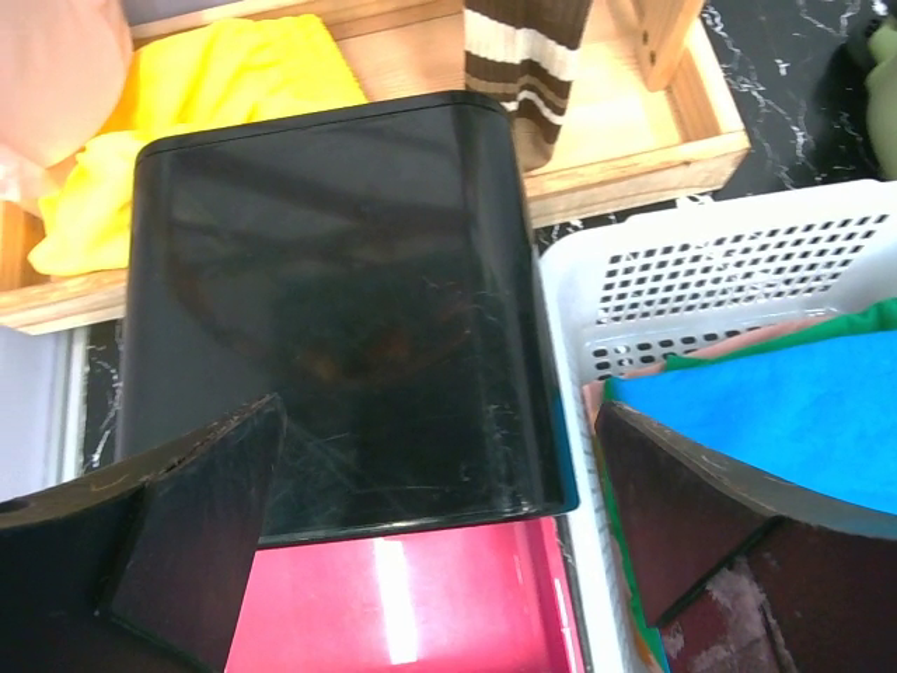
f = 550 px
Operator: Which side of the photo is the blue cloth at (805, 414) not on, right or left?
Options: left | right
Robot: left
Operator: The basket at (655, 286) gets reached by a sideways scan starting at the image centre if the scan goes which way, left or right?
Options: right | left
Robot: right
